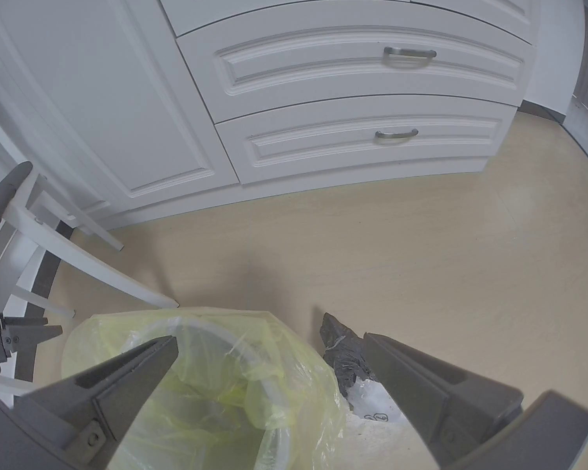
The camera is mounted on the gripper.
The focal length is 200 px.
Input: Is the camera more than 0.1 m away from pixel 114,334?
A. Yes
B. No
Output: A. Yes
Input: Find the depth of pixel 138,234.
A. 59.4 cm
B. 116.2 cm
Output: A. 59.4 cm
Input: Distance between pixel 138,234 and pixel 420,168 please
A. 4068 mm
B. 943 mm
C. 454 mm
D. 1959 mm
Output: B. 943 mm
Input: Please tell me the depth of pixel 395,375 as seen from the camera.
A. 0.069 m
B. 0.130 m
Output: A. 0.069 m
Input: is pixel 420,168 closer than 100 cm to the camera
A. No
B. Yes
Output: B. Yes
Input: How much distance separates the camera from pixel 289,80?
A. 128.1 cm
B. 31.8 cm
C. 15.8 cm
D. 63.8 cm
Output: B. 31.8 cm
